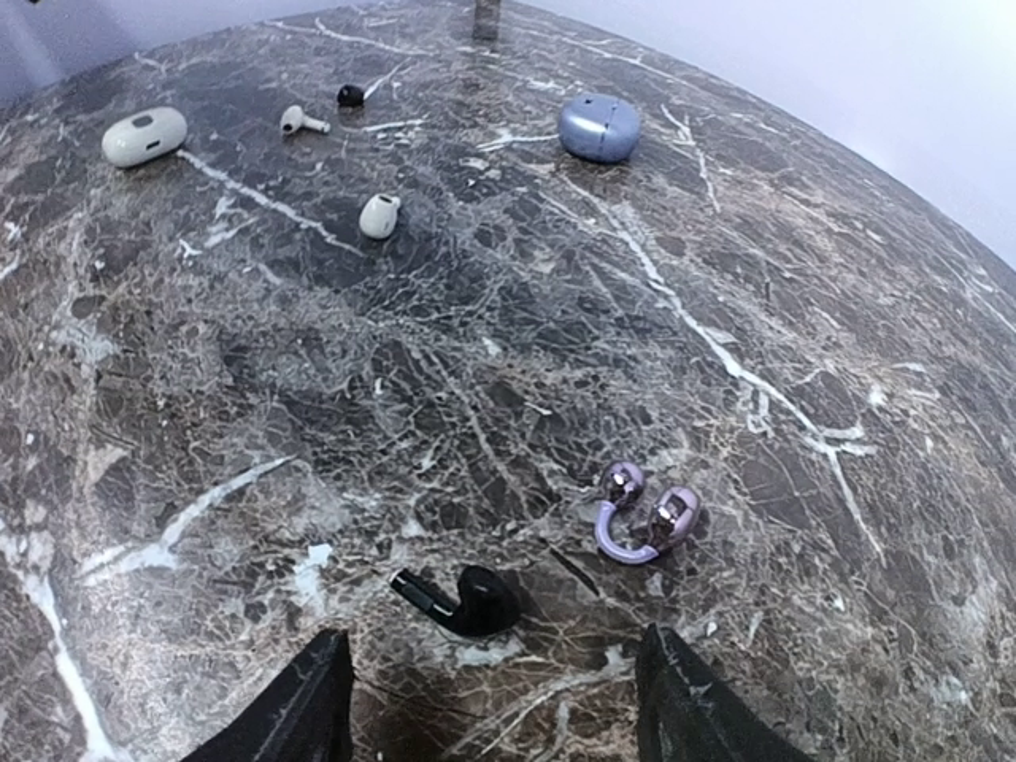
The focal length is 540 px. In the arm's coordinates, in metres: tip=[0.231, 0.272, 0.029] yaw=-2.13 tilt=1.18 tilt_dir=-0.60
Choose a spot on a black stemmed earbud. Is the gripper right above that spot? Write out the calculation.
Black stemmed earbud: pixel (467, 599)
Going straight down, the gripper lands at: (483, 681)
Gap right in the image ≈ -0.004 m
Gap up in the image ≈ 0.018 m
Image right, in the arm's axes = (cos(yaw), sin(yaw)) = (cos(-2.13), sin(-2.13)) = (-0.531, -0.848)
Image up, in the arm's axes = (-sin(yaw), cos(yaw)) = (0.848, -0.531)
Move = gap right × image right + gap up × image up = -0.004 × (-0.531, -0.848) + 0.018 × (0.848, -0.531) = (0.017, -0.006) m
New position = tip + move = (0.231, 0.272) + (0.017, -0.006) = (0.248, 0.266) m
Distance to move = √(0.017² + (-0.006)²) = 0.018 m
Lined up (within 0.02 m)? 0.018 < 0.02, so yes
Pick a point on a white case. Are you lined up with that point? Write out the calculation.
White case: pixel (143, 137)
Going straight down, the gripper lands at: (483, 681)
Gap right in the image ≈ -0.201 m
Gap up in the image ≈ 0.246 m
Image right, in the arm's axes = (cos(yaw), sin(yaw)) = (cos(-2.13), sin(-2.13)) = (-0.531, -0.848)
Image up, in the arm's axes = (-sin(yaw), cos(yaw)) = (0.848, -0.531)
Move = gap right × image right + gap up × image up = -0.201 × (-0.531, -0.848) + 0.246 × (0.848, -0.531) = (0.315, 0.040) m
New position = tip + move = (0.231, 0.272) + (0.315, 0.040) = (0.546, 0.312) m
Distance to move = √(0.315² + 0.040²) = 0.318 m
Lined up (within 0.02 m)? 0.318 ≥ 0.02, so no
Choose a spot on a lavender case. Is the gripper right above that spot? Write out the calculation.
Lavender case: pixel (600, 126)
Going straight down, the gripper lands at: (483, 681)
Gap right in the image ≈ 0.058 m
Gap up in the image ≈ 0.257 m
Image right, in the arm's axes = (cos(yaw), sin(yaw)) = (cos(-2.13), sin(-2.13)) = (-0.531, -0.848)
Image up, in the arm's axes = (-sin(yaw), cos(yaw)) = (0.848, -0.531)
Move = gap right × image right + gap up × image up = 0.058 × (-0.531, -0.848) + 0.257 × (0.848, -0.531) = (0.187, -0.186) m
New position = tip + move = (0.231, 0.272) + (0.187, -0.186) = (0.418, 0.086) m
Distance to move = √(0.187² + (-0.186)²) = 0.264 m
Lined up (within 0.02 m)? 0.264 ≥ 0.02, so no
